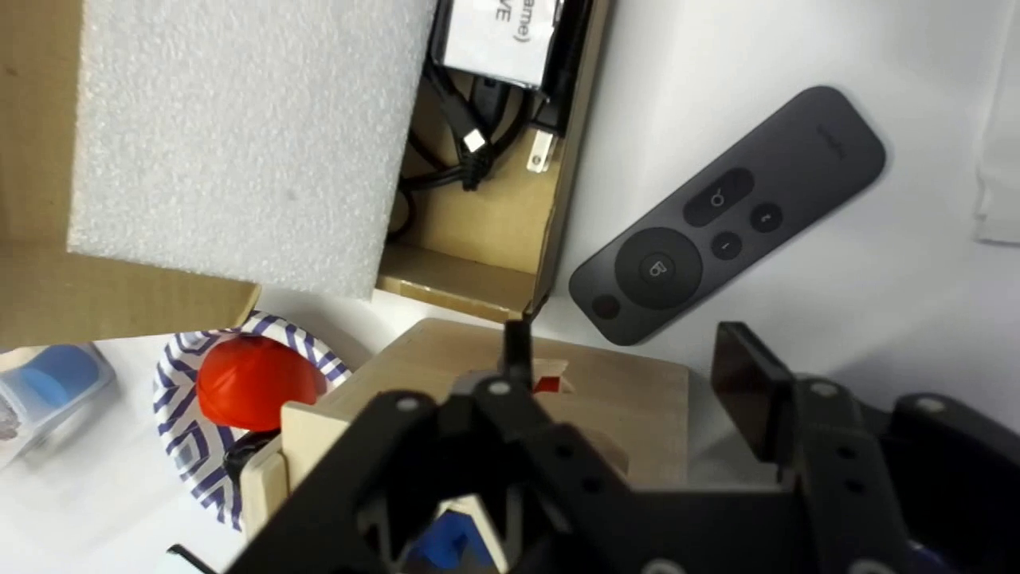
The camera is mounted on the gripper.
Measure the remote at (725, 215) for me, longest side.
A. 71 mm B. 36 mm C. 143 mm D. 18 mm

C. 143 mm

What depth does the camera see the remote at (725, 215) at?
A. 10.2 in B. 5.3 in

A. 10.2 in

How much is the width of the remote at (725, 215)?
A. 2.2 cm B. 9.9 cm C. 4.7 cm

C. 4.7 cm

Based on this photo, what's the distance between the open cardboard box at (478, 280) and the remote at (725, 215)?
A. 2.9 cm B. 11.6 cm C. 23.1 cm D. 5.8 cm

B. 11.6 cm

